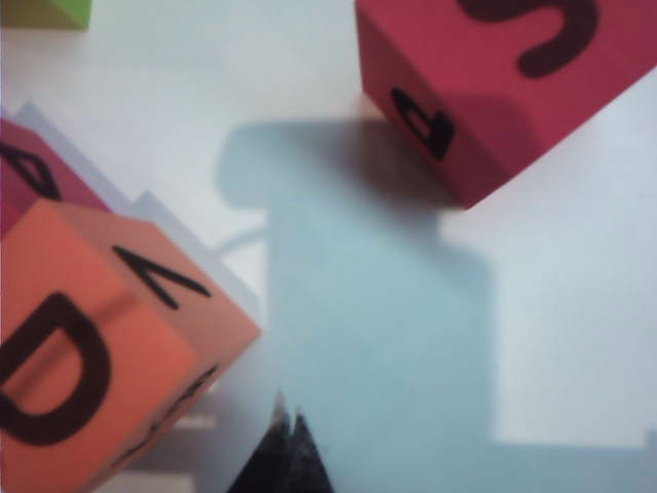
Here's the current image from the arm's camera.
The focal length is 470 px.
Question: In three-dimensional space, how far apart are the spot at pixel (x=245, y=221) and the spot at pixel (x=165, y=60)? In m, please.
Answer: 0.060 metres.

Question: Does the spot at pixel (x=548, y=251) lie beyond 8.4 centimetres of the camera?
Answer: Yep.

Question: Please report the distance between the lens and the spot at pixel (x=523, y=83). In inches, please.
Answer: 3.6 inches.

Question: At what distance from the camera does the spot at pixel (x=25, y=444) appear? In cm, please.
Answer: 9.7 centimetres.

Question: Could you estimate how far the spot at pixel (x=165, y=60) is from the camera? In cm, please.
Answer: 15.4 centimetres.

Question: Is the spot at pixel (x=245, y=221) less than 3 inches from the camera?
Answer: Nope.

